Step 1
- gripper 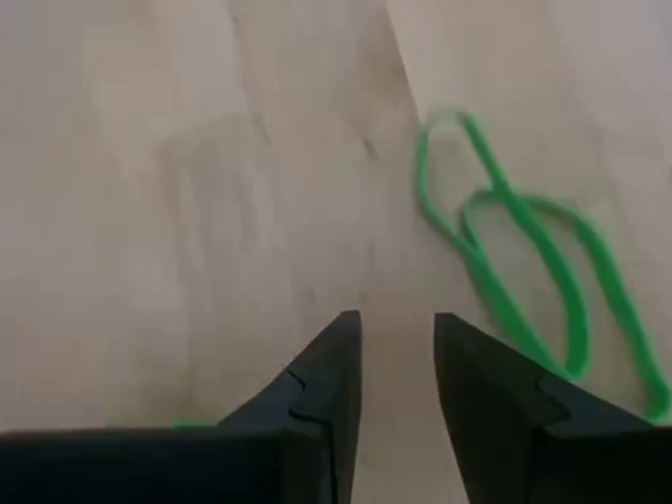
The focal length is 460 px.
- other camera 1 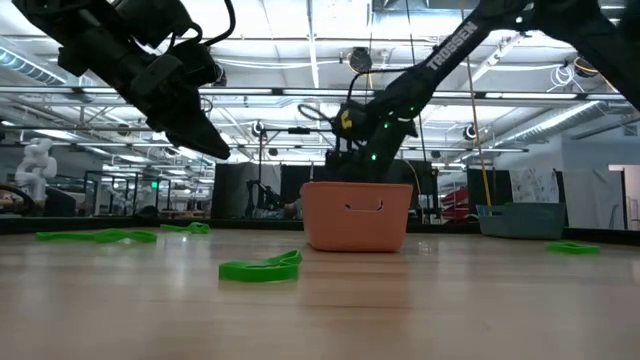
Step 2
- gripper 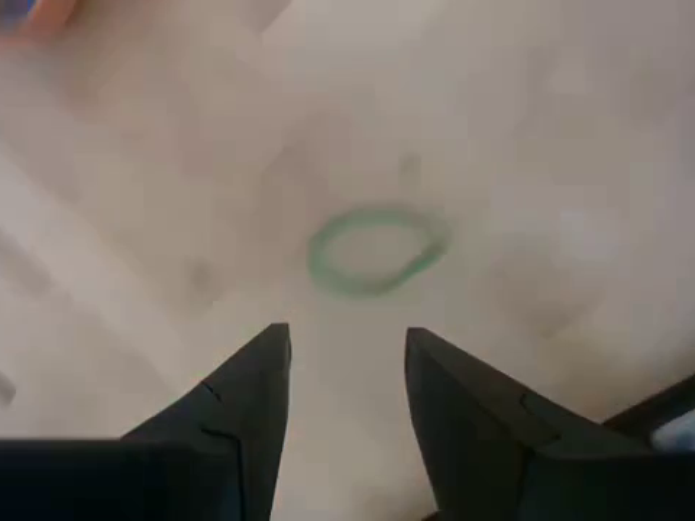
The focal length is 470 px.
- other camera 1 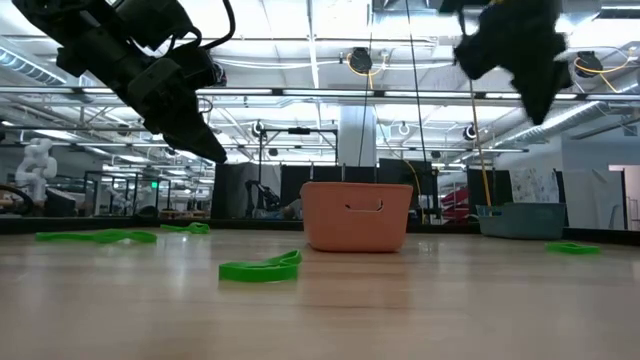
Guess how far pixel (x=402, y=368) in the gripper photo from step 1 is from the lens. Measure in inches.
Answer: Around 4.9 in.
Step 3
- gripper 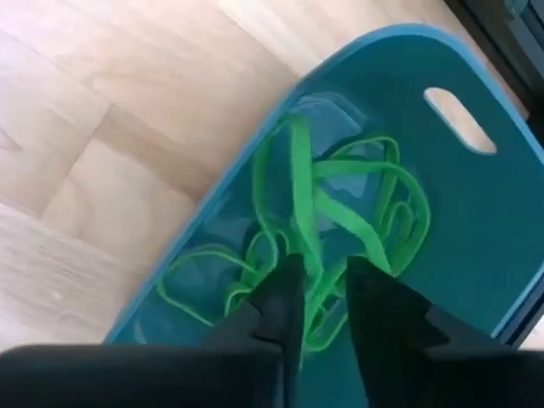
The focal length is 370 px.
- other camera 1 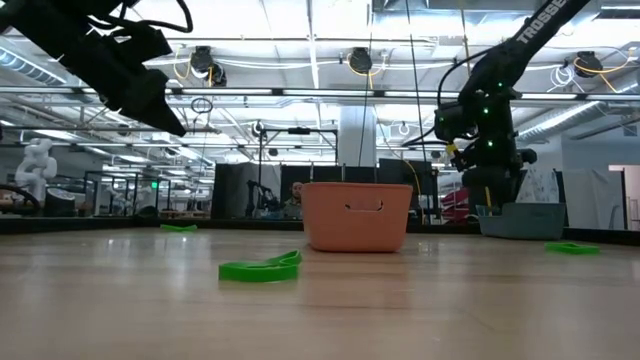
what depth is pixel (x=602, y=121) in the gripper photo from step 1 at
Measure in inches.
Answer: It's roughly 5.1 in from the lens.
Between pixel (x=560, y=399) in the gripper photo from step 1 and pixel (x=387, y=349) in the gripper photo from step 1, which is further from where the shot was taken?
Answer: Pixel (x=387, y=349) in the gripper photo from step 1, I'd say.
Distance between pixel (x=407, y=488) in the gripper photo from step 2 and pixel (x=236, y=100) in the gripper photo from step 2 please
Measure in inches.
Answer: That's roughly 10.2 in.
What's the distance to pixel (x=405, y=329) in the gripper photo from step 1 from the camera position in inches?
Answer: Depth: 4.9 in.
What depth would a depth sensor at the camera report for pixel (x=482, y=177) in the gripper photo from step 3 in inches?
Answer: It's about 5.1 in away.
